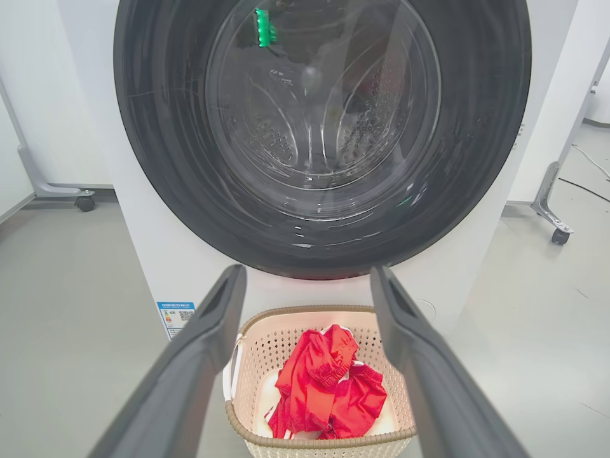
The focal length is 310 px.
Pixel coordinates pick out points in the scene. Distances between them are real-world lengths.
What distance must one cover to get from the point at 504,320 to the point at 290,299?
1.713 feet

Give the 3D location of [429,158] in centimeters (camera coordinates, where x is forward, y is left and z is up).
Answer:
(41.0, -16.6, 9.3)

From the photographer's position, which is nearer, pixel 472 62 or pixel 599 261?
pixel 472 62

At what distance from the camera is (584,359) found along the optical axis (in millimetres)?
597

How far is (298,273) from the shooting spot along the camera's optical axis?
1.510 feet

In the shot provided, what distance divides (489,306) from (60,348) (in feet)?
3.08

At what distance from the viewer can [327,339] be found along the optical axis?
1.606ft

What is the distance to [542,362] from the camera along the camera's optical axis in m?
0.59

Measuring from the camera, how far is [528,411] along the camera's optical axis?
0.50 m

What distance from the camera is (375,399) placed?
1.527 feet

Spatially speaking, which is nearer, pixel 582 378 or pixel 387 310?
pixel 387 310

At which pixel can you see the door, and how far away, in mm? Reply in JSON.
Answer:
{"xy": [321, 127], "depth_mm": 436}

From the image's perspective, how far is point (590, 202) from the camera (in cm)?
126.2

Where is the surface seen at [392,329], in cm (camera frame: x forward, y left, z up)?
(7.8, -2.3, -2.6)

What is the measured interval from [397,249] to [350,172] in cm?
13.3

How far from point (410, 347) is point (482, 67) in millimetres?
381

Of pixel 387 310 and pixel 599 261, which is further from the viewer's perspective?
pixel 599 261

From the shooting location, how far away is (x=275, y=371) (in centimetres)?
54.4
